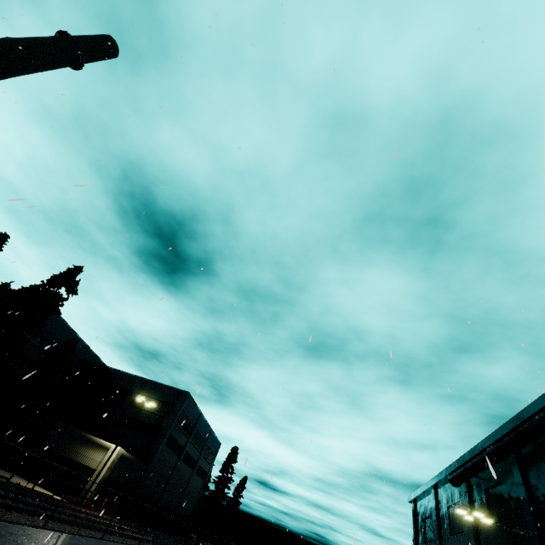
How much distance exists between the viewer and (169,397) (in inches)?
1635

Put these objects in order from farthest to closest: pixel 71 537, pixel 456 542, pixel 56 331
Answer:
pixel 56 331, pixel 456 542, pixel 71 537

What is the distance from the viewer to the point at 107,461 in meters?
27.3

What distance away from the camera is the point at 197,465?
4847 centimetres

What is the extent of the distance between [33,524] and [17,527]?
2.43 metres

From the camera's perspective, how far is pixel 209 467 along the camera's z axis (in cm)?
5431

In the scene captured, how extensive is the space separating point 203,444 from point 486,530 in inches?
1658

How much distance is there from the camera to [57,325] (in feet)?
122

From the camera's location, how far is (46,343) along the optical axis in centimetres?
3634

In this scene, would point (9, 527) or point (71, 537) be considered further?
point (71, 537)

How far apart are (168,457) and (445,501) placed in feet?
121

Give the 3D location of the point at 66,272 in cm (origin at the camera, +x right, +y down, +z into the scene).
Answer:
(-1799, -4, 2384)

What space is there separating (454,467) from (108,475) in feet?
123

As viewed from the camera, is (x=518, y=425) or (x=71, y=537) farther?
(x=518, y=425)

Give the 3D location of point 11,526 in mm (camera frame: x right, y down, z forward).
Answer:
(-9750, 9496, 10180)

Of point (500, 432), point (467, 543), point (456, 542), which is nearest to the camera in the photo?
point (500, 432)

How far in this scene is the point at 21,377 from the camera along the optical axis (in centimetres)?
1169

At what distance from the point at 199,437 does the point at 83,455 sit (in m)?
22.6

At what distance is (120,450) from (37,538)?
2282 cm

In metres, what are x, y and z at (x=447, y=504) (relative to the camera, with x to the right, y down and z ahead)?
(21.03, 27.89, 32.75)

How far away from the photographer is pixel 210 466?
5475cm

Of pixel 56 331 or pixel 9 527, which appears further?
pixel 56 331

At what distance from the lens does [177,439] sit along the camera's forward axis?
135ft
